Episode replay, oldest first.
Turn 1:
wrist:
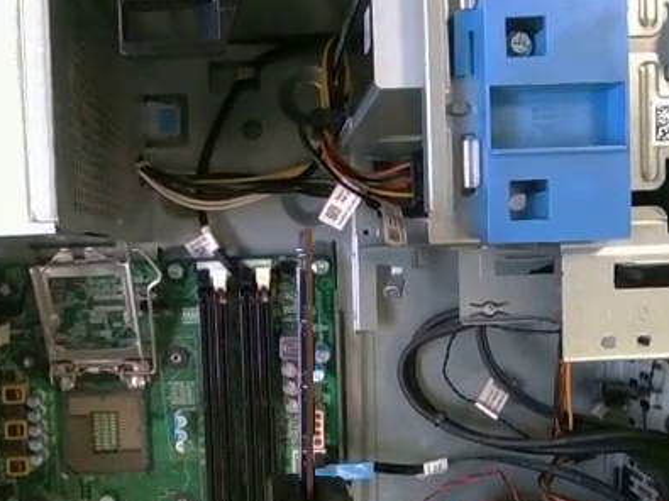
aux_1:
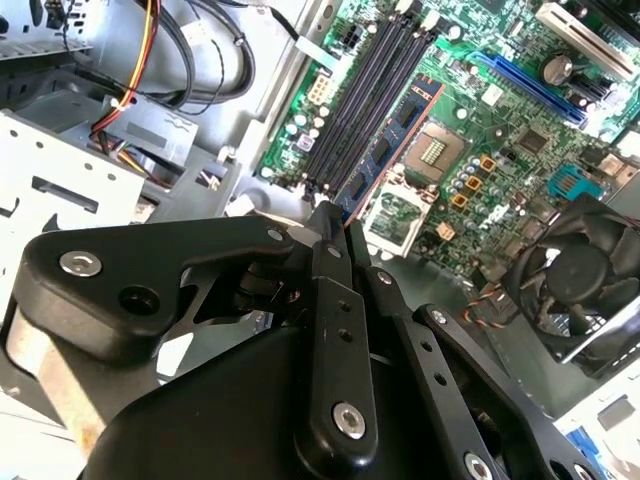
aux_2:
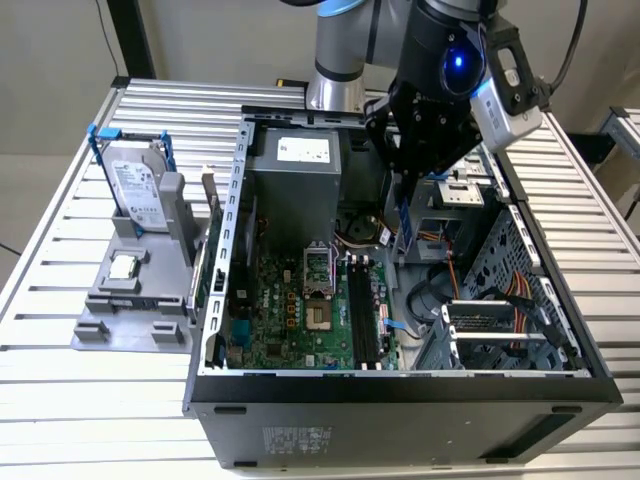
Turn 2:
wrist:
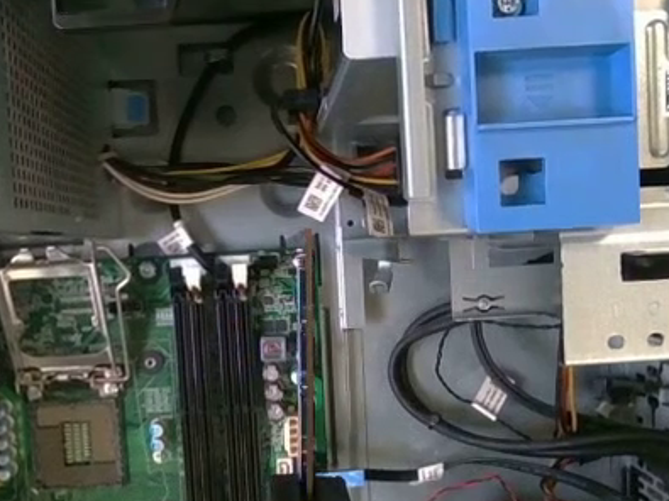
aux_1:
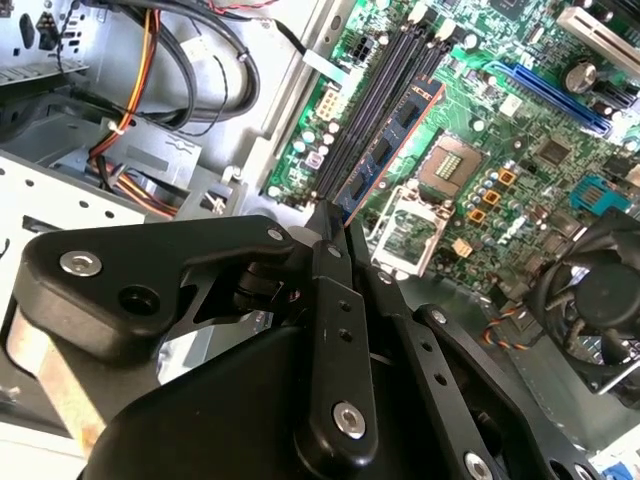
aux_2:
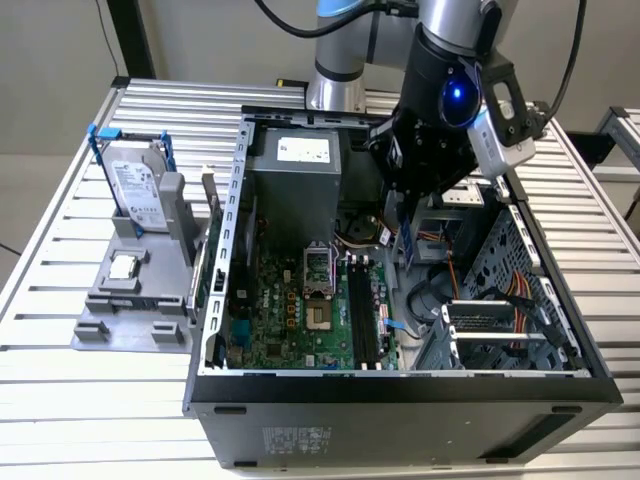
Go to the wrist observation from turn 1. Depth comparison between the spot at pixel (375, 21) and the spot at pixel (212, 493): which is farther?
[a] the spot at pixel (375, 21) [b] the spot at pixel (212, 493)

b

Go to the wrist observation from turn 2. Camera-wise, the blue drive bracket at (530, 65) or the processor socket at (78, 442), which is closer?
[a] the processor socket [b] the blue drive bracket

b

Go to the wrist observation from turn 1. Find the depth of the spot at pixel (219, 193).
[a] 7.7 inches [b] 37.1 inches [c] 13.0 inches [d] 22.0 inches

c

